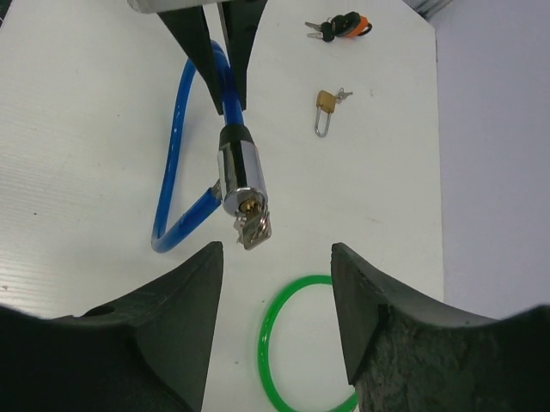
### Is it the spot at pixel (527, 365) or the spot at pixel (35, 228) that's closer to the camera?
The spot at pixel (527, 365)

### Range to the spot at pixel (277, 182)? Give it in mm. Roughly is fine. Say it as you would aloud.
Four hundred fifty-two millimetres

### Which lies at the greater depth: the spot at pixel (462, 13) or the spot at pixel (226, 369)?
The spot at pixel (462, 13)

